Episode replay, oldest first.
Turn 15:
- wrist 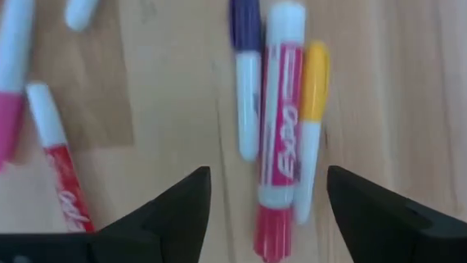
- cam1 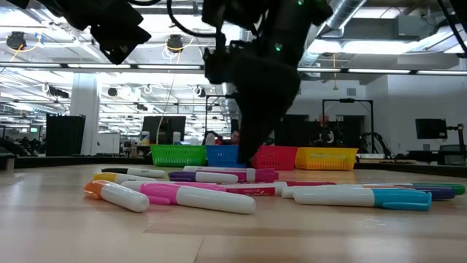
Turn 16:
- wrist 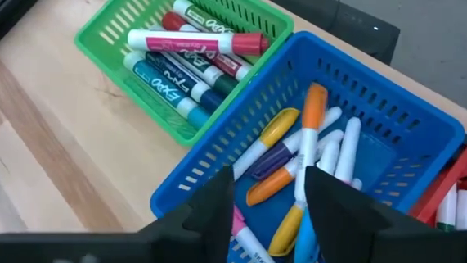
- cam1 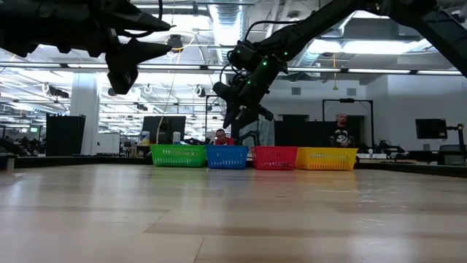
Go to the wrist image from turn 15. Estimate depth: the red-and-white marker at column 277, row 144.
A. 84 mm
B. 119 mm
B
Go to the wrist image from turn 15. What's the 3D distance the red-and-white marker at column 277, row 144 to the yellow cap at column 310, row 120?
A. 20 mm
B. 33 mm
A
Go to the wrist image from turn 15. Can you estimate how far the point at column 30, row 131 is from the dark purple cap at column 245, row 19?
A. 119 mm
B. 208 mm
A
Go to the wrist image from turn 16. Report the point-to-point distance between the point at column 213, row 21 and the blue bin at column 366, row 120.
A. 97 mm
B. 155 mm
B
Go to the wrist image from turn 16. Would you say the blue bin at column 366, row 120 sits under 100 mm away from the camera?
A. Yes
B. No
B
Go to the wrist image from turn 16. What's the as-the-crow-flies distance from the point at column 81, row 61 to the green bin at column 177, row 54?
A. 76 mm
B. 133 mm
B
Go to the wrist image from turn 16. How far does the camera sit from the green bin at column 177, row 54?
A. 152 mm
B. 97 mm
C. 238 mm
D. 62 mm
C
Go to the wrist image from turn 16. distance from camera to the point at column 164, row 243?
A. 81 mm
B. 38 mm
B
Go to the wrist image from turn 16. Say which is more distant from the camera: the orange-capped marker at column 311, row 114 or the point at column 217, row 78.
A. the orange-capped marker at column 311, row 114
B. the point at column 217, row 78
B
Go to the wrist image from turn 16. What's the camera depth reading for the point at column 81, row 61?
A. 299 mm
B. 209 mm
A
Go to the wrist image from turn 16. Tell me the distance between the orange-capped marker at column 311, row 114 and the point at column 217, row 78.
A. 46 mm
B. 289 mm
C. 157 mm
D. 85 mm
D
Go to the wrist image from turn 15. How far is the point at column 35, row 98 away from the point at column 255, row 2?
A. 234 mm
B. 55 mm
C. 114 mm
C
